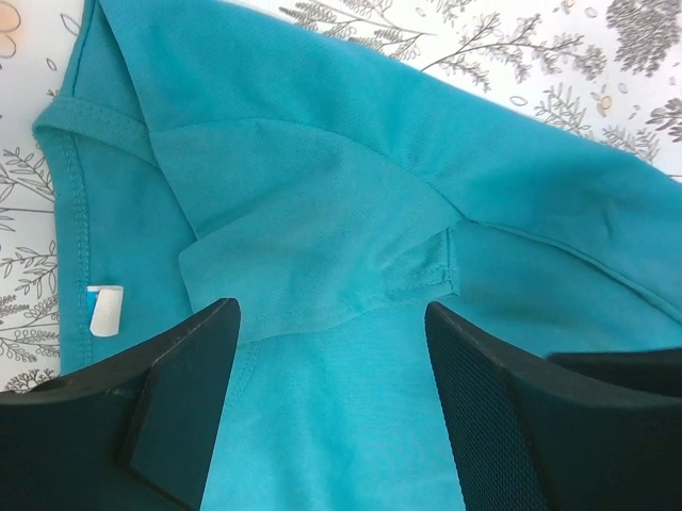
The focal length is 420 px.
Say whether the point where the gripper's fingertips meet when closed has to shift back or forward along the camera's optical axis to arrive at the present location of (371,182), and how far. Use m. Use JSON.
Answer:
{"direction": "forward", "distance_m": 0.052}

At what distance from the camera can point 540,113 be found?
0.785 feet

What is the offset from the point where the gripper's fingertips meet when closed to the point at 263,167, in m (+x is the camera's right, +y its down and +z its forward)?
(-0.030, -0.060, 0.041)

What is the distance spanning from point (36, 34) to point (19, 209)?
0.071 metres

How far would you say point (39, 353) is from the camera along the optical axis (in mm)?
197

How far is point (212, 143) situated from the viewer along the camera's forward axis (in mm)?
182

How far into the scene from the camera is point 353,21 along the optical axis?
0.643 feet

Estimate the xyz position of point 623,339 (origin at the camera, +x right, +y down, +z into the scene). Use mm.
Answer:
(219, 60, 310)

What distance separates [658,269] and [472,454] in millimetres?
284

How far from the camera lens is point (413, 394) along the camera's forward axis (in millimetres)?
268

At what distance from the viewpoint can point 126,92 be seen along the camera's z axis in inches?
6.84

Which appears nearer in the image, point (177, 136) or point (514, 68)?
point (177, 136)

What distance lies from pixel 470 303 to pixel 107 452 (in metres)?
0.229

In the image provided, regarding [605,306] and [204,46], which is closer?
[204,46]

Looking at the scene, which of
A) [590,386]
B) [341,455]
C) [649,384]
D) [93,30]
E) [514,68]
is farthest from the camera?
[341,455]

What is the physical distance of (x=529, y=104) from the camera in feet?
0.773

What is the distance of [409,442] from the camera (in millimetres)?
280

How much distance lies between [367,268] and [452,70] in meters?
0.113

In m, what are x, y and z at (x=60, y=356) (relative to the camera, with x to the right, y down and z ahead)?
(-0.132, 0.047, 0.200)

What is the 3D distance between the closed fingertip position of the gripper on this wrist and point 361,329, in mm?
98

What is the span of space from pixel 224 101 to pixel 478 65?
5.32 inches

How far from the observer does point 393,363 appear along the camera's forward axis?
257mm

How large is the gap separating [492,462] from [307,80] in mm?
164

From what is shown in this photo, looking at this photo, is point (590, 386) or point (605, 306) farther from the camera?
point (605, 306)

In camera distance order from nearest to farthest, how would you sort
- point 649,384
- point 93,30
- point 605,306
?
point 93,30 < point 649,384 < point 605,306

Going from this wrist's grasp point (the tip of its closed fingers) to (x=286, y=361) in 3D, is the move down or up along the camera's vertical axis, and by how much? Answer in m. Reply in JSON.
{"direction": "down", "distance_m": 0.039}

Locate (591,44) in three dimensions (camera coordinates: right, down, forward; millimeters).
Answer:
(149, -123, 236)
